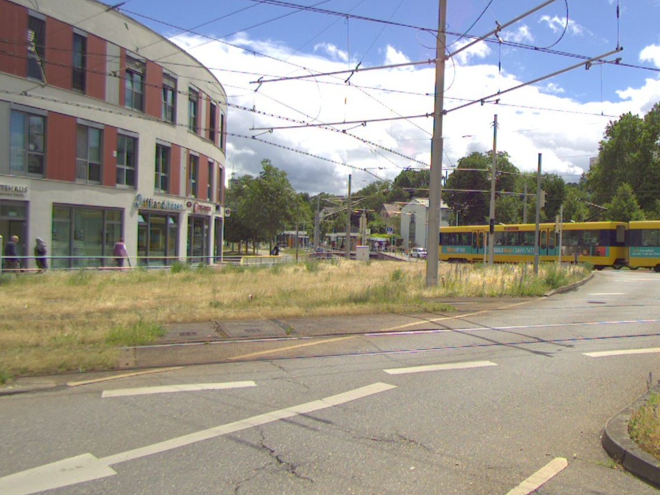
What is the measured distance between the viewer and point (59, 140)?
26.8 metres

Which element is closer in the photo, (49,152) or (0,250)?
(0,250)

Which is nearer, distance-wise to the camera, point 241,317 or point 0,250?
point 241,317

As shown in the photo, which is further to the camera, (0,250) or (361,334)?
(0,250)

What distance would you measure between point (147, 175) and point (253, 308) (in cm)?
2308

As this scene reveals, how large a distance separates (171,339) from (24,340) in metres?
1.95

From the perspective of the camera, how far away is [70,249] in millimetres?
27815

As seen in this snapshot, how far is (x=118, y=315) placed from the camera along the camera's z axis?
975 cm

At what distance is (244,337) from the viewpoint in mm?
8608

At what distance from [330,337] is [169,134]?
28454 mm

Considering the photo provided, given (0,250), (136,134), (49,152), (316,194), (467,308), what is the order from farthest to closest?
(316,194), (136,134), (49,152), (0,250), (467,308)

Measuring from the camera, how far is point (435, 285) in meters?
15.5

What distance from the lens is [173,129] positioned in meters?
34.8

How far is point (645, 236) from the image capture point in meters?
37.4

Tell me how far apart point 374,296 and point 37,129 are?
19.6 m

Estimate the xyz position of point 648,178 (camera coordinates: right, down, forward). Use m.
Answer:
(41.42, -8.59, 70.78)

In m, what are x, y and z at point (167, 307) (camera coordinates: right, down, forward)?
(-3.31, 1.19, 12.04)

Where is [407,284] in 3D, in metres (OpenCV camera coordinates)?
(2.18, 1.00, 15.70)

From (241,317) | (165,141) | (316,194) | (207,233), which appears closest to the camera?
(241,317)

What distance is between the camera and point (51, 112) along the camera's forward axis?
26.4 m

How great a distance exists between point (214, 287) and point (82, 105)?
53.7ft

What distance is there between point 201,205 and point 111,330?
3158 cm

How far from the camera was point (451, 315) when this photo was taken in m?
11.0
